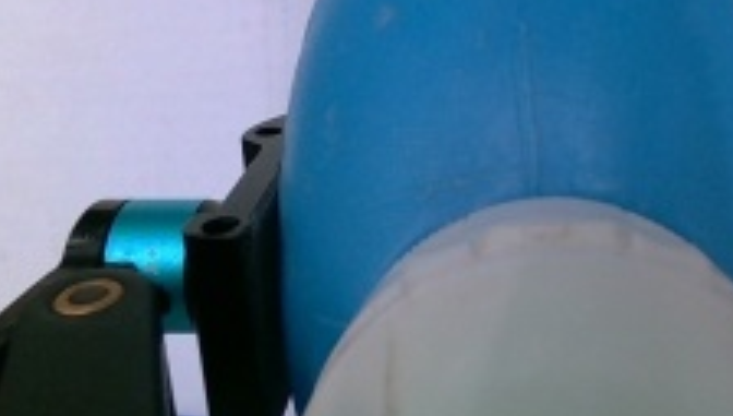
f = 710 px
distance camera the spot at pixel column 597, row 211
(Unit: cm) -> 6.7 cm.
How far does the camera sit from the blue bottle seen at column 544, row 63, in cm? -> 7.6 cm.
Taking the spot at pixel column 476, row 355 as the closer one, how much farther is the spot at pixel column 364, row 34, in cm? -> 2.8 cm.
Estimate depth: the spot at pixel column 89, row 260. (Unit: cm) -> 9.0 cm.
Guess how far the spot at pixel column 407, row 54 is from the lens. (Unit: cm) -> 8.1 cm.
